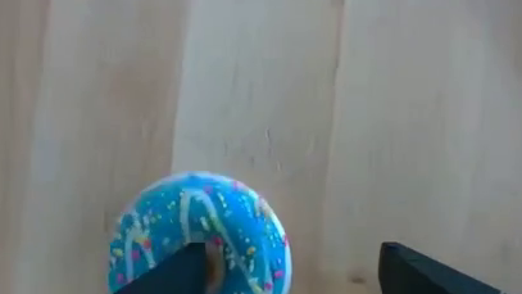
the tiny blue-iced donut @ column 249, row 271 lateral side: Left.
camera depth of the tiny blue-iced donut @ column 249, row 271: 4.3in.
